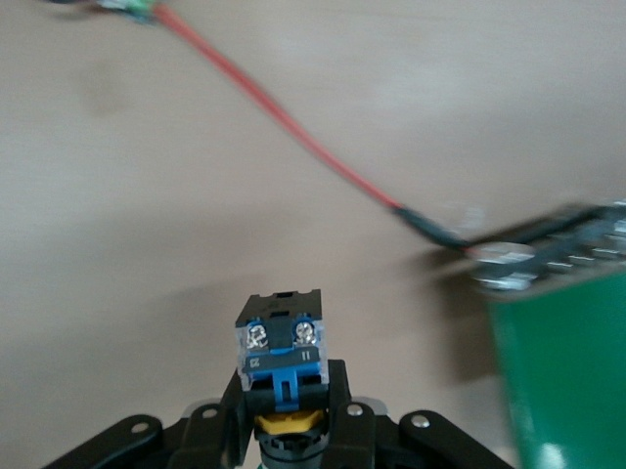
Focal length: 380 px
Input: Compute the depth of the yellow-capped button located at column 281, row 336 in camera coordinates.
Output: Approximately 13.0 centimeters
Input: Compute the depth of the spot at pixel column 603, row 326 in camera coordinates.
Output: Approximately 22.4 centimeters
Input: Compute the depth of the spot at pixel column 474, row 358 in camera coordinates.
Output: Approximately 29.9 centimeters
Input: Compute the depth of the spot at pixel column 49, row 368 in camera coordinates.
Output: Approximately 26.4 centimeters
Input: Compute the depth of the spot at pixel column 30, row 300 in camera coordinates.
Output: Approximately 25.2 centimeters
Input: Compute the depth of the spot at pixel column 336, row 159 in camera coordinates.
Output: Approximately 25.4 centimeters
